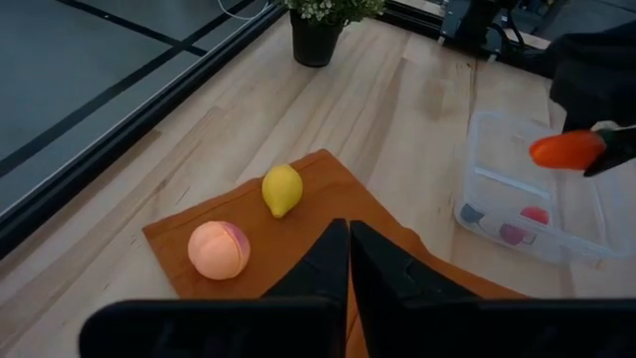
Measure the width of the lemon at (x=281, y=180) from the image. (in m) 0.045m
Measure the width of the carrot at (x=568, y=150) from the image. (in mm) 36mm
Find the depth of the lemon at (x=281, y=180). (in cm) 33.3cm
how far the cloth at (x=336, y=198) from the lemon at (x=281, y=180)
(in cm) 7.4cm
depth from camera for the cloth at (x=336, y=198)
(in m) 0.374m
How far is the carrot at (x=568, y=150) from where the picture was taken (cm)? 31.3cm
